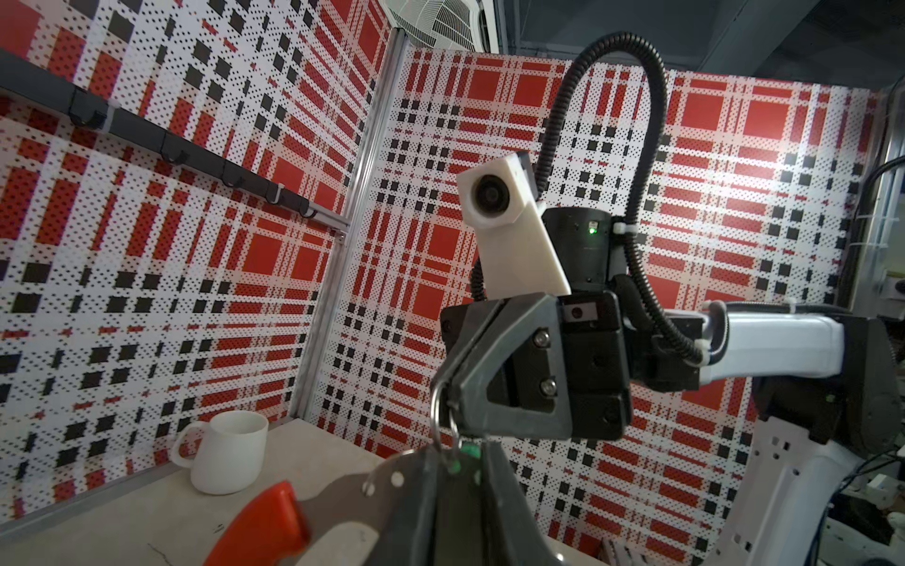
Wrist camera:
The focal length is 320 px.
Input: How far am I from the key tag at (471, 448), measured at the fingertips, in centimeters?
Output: 1.2 cm
